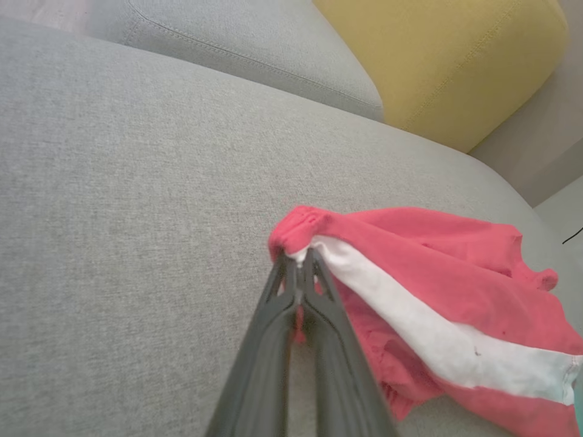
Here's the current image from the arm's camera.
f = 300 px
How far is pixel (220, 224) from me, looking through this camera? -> Approximately 180mm.
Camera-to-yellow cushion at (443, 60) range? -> 601mm.
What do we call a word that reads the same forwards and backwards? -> It is called a palindrome.
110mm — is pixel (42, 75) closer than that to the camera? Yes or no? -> no
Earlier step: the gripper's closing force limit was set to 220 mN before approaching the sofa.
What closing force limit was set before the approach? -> 220 mN
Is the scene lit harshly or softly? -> Softly, with faint shadows.
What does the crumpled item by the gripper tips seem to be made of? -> It seems to be made of soft fabric.
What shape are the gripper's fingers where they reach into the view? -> They are long and narrow, tapering toward tips that come together.
